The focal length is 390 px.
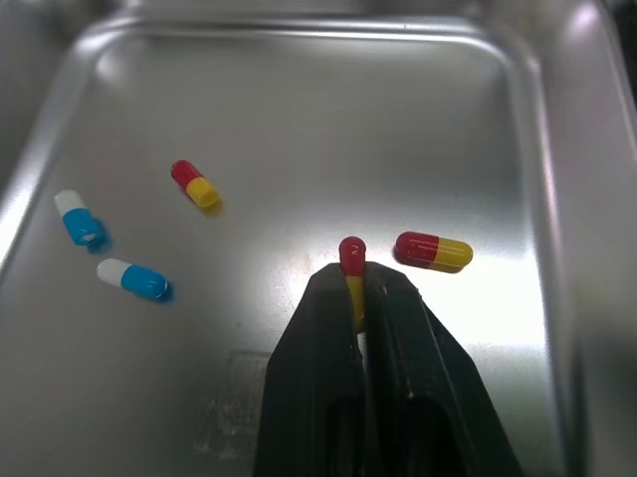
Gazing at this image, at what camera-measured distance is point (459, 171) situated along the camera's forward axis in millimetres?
124

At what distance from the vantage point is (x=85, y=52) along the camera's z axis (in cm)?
14.8

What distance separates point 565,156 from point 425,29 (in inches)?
2.70

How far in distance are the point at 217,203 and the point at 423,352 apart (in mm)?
82

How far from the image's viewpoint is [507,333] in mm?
104

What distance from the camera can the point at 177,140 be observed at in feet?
0.44

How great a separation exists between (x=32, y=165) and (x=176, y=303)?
7.3 cm

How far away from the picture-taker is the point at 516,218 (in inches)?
4.63

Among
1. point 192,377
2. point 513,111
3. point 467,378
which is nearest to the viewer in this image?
point 467,378

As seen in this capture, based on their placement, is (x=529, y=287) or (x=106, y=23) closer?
(x=529, y=287)

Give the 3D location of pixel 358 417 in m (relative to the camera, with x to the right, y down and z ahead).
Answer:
(0.006, 0.028, 0.060)

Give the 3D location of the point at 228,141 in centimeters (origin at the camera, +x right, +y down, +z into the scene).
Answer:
(-3.1, -3.3, 13.2)

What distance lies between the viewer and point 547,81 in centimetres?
12.9

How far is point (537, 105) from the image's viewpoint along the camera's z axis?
13.0 cm

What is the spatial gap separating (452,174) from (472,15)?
0.06 metres

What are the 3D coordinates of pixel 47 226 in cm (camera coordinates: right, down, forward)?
(-8.7, -0.4, 12.3)

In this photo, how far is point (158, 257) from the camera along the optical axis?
0.383ft

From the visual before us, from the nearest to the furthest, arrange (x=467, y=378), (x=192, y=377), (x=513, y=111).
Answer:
(x=467, y=378) < (x=192, y=377) < (x=513, y=111)

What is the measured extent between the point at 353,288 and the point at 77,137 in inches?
4.42

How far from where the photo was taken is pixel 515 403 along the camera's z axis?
97mm

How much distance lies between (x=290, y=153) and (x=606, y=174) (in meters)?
0.09

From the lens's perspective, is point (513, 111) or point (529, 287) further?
point (513, 111)

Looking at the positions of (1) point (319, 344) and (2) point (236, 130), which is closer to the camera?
(1) point (319, 344)
